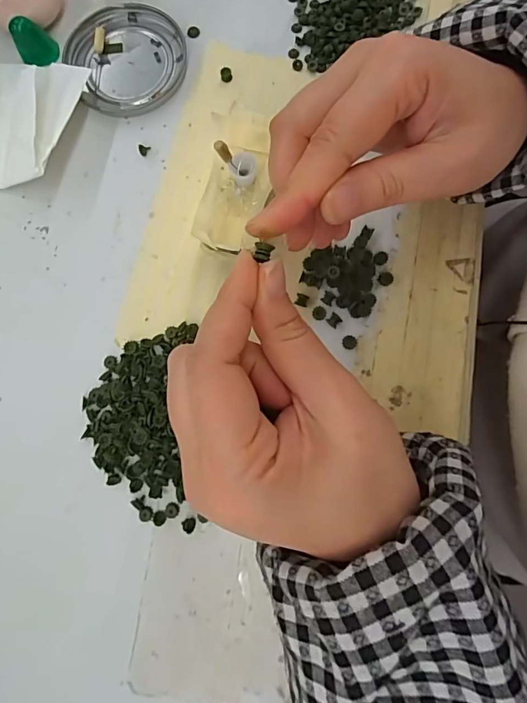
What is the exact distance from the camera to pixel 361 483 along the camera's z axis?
15.6cm

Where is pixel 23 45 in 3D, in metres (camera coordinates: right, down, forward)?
(-0.154, -0.195, 0.239)

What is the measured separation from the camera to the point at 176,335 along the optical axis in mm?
252

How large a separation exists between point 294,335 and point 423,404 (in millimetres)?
125

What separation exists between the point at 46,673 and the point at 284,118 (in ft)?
0.932

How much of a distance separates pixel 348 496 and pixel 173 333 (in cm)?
13.8

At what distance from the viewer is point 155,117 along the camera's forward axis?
0.254m

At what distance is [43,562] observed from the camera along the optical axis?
0.258m

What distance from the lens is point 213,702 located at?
0.842 feet

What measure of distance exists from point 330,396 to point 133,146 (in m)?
0.202

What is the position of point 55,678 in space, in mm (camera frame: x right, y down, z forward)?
(-102, 150, 259)

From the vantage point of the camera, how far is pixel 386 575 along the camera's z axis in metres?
0.153

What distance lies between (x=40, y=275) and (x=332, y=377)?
0.632 feet

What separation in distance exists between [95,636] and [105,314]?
0.159 metres

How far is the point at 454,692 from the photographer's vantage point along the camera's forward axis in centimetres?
17.2

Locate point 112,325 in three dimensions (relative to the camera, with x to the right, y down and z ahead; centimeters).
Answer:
(-8.8, -2.0, 25.7)

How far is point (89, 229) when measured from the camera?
256 mm

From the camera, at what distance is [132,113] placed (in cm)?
25.3
